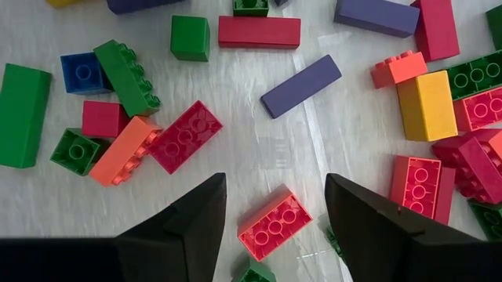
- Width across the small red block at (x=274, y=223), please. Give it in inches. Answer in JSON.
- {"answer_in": 1.6}
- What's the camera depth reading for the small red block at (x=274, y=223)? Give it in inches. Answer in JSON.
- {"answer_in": 9.2}
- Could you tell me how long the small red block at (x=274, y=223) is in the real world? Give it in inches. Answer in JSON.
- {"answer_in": 2.5}
